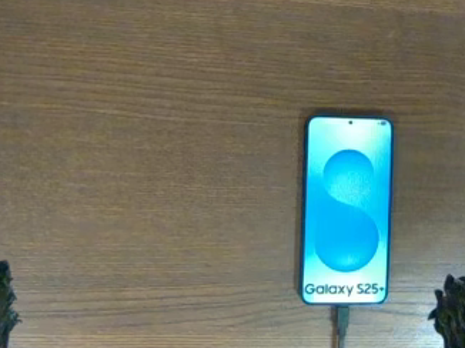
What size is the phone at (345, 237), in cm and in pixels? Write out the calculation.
Actual size ≈ 15.8 cm
Edge pixels: (343, 303), (350, 116)
Size in the image = √((350 − 343)² + (303 − 116)²) = 187 px
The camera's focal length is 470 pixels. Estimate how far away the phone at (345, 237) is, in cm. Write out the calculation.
Depth = focal length × actual size / size in the image = 470 × 15.8 / 187 = 39.7 cm
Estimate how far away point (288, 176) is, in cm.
39.4
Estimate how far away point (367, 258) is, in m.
0.391
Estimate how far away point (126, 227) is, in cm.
37.9
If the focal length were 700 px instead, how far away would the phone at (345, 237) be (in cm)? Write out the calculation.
Depth = focal length × actual size / size in the image = 700 × 15.8 / 187 = 59.1 cm
